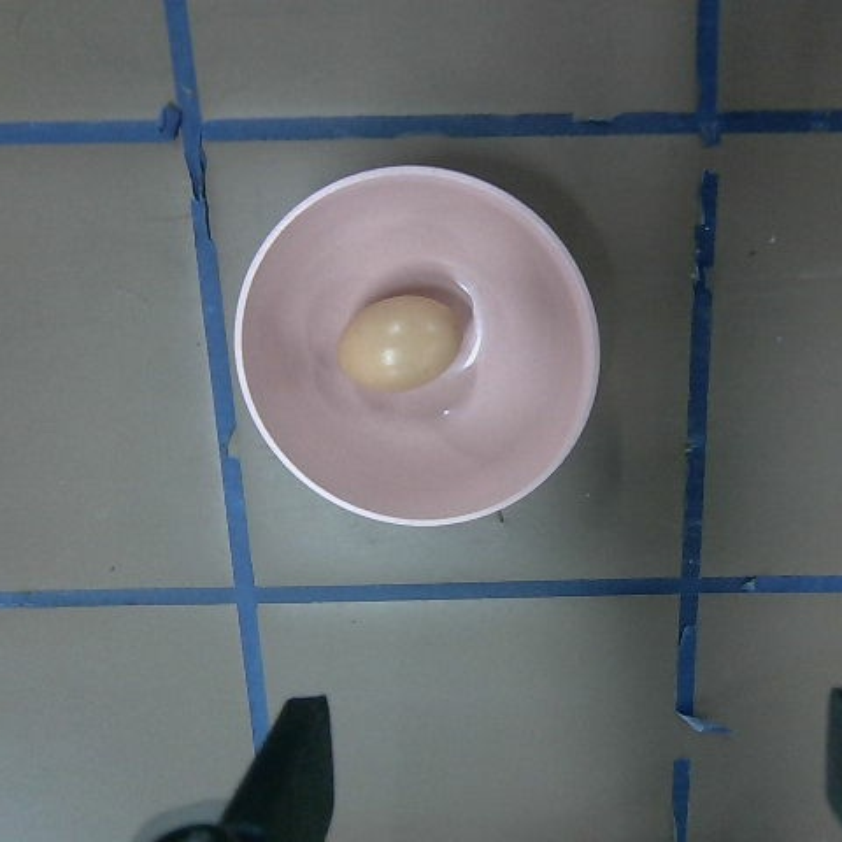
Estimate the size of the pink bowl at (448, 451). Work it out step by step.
Actual size ≈ 14.4 cm
Opposite edges: (235, 345), (597, 345)
Size in pixels = 597 - 235 = 362 px
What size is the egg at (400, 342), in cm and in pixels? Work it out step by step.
Actual size ≈ 5.5 cm
Opposite edges: (339, 363), (459, 323)
Size in pixels = √((459 - 339)² + (363 - 323)²) = 126 px
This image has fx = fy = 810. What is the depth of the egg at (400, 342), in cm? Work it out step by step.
Depth = focal length · actual size / size in pixels = 810 · 5.5 / 126 = 35.4 cm
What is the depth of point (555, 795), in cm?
45.8
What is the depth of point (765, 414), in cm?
39.7
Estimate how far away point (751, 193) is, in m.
0.366
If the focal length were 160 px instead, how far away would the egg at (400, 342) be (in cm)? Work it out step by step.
Depth = focal length · actual size / size in pixels = 160 · 5.5 / 126 = 7.0 cm
